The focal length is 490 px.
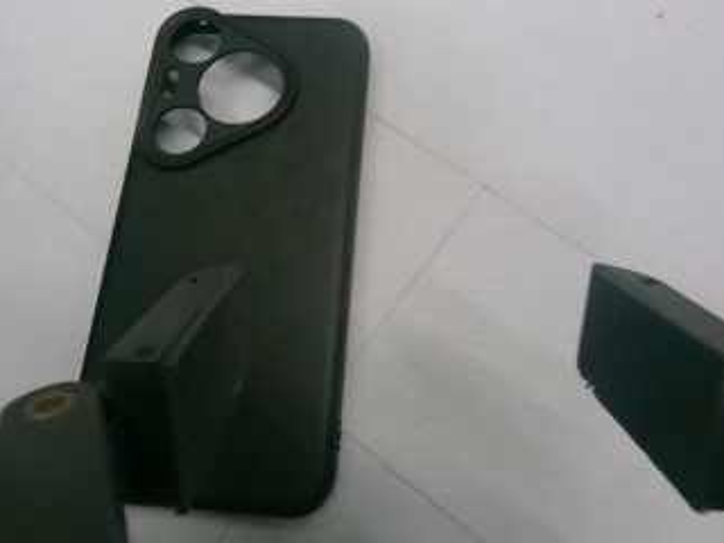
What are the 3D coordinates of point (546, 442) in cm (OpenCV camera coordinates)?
(5.5, 5.1, 14.5)

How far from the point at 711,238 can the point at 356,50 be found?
136 millimetres

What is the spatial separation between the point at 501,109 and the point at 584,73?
0.035 metres

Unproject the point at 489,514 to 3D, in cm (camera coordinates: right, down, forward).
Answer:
(3.7, 7.0, 14.1)

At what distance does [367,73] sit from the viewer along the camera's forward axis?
0.568 ft

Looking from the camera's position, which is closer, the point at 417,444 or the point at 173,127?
the point at 417,444

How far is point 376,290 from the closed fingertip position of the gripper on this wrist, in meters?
0.048

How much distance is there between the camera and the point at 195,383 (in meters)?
0.074

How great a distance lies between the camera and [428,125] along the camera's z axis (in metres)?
0.175

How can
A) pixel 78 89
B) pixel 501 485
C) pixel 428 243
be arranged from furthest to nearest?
pixel 78 89 > pixel 428 243 > pixel 501 485

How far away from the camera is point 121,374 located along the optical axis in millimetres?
65

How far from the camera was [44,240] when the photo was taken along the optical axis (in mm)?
168

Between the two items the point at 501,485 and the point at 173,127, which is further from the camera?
the point at 173,127

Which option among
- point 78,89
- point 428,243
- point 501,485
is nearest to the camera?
point 501,485

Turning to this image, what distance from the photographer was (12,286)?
0.540ft

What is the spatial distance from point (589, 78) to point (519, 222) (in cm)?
6.4

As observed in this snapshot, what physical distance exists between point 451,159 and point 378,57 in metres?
0.049

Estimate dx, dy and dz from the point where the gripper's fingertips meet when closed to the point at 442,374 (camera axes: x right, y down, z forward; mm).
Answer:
(15, 25, 40)

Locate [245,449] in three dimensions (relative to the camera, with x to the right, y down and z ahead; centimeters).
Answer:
(-3.3, 5.1, 14.1)

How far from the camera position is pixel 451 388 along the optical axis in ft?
0.494

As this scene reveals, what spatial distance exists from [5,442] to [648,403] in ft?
0.299

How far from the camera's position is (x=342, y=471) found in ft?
0.477

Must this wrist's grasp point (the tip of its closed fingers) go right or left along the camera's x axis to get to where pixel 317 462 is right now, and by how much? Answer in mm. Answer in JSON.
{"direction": "left", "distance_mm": 23}

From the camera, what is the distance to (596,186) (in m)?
0.166

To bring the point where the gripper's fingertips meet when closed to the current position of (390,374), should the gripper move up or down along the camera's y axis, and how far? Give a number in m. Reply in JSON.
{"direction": "down", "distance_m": 0.025}

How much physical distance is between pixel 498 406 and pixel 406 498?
0.127 feet

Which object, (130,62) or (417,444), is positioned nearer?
(417,444)
